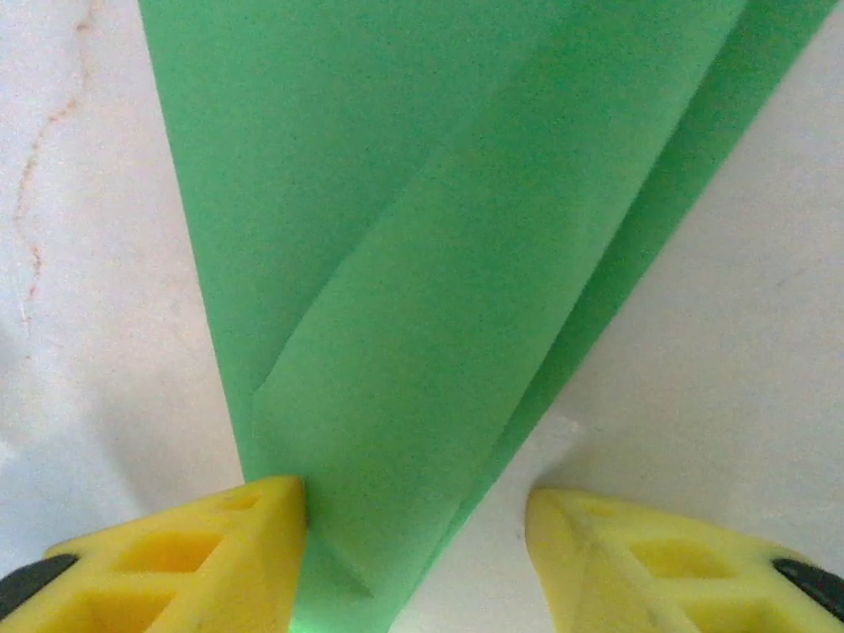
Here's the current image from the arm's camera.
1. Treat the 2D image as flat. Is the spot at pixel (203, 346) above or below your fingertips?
above
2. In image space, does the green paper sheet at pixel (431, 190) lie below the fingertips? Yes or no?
no
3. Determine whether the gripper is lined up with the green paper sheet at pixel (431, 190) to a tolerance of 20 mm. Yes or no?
no
